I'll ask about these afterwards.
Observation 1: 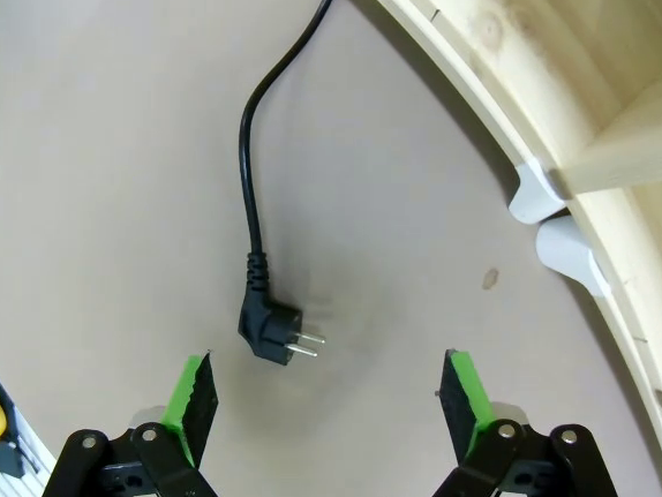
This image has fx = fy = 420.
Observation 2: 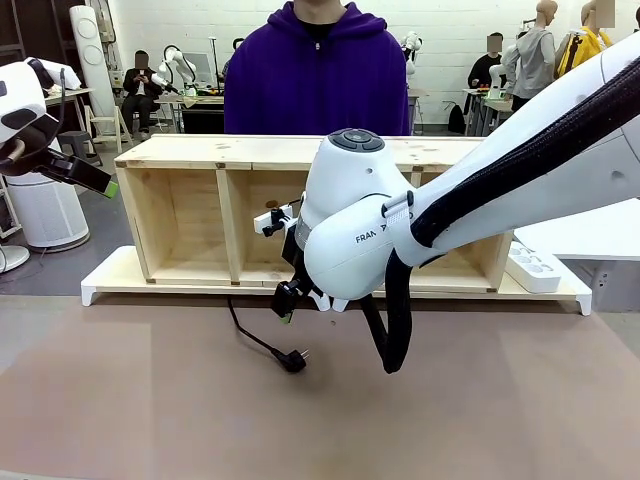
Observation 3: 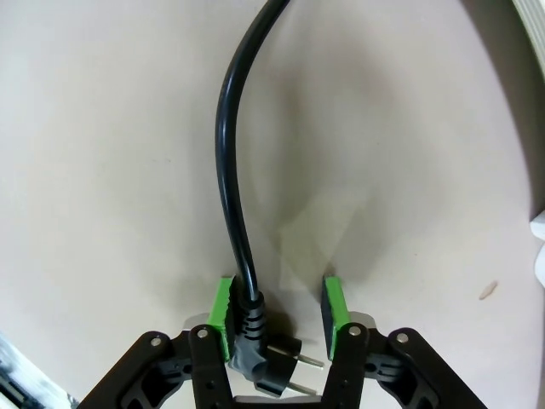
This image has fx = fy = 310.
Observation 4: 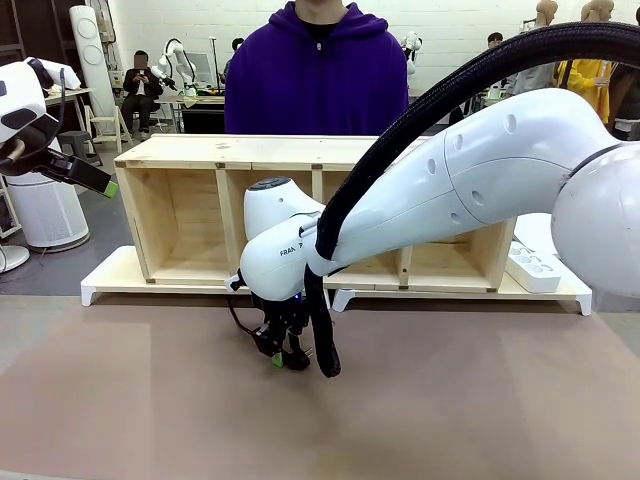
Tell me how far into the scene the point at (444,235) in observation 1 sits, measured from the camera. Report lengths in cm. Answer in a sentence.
I'd estimate 27.5 centimeters.

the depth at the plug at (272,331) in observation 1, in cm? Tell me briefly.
23.7 centimeters.

